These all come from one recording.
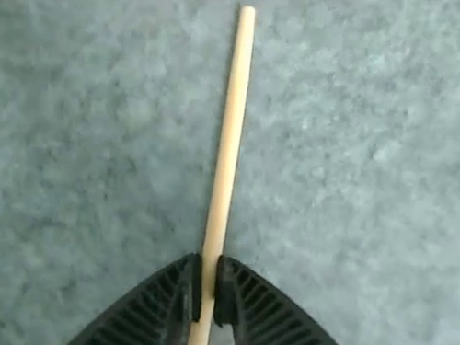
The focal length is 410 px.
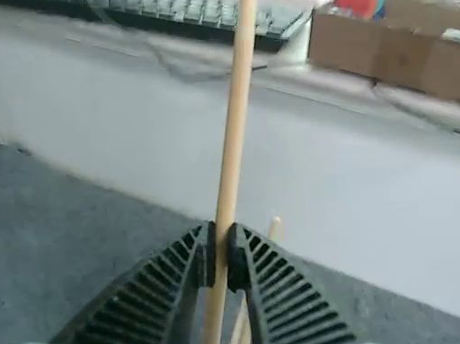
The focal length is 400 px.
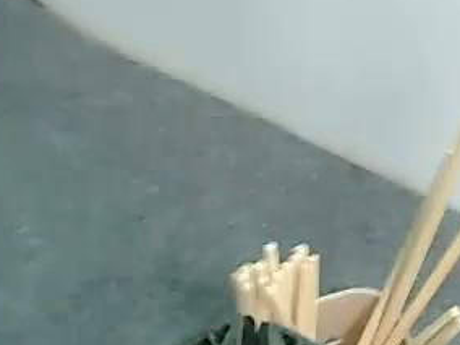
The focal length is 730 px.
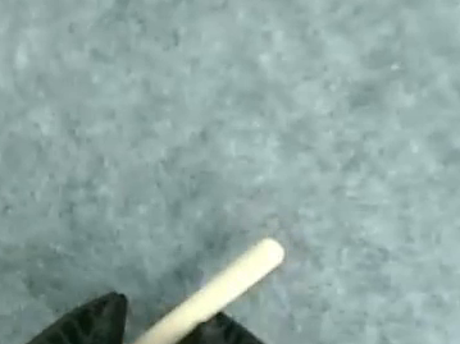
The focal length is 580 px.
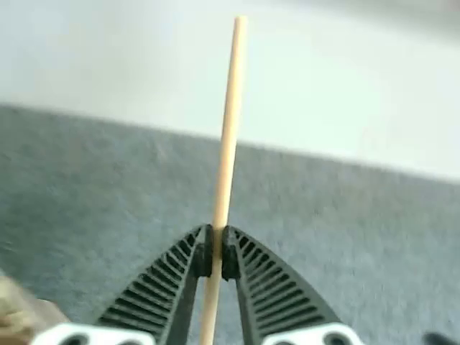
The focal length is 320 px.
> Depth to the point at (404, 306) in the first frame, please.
The camera is separated from the point at (404, 306) in the first frame by 4.5 in.
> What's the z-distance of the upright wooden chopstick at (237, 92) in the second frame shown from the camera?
Relative to the camera, the upright wooden chopstick at (237, 92) in the second frame shown sits at a depth of 5.0 in.
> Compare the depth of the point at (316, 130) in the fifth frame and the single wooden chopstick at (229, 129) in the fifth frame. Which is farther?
Of the point at (316, 130) in the fifth frame and the single wooden chopstick at (229, 129) in the fifth frame, the camera is farther from the point at (316, 130) in the fifth frame.
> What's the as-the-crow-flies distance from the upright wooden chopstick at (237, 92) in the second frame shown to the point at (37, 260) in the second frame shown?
The real-world distance between the upright wooden chopstick at (237, 92) in the second frame shown and the point at (37, 260) in the second frame shown is approximately 19.7 in.
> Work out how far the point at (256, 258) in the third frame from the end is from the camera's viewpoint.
The point at (256, 258) in the third frame from the end is at a depth of 21.7 in.
